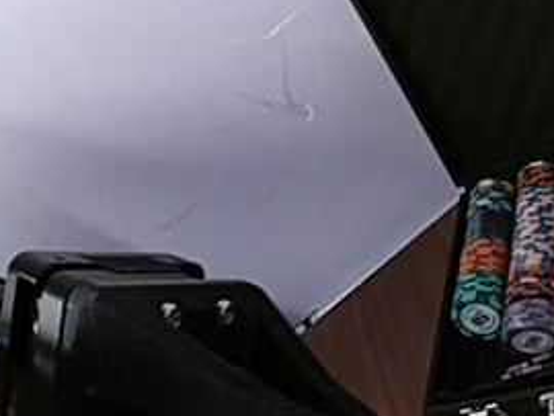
A string stretched from pixel column 487, row 85 to pixel column 183, row 371 would measure 17.0 in.
The camera depth at pixel column 317, row 298 is 28.5 in.
As for pixel column 487, row 85 and pixel column 161, row 208, the farther away is pixel column 161, row 208.
From the look of it, pixel column 183, row 371 is 5.6 in from the camera.
Looking through the camera, pixel column 294, row 60 is about 24.0 in away.
The picture puts pixel column 40, row 95 at a depth of 23.8 in.
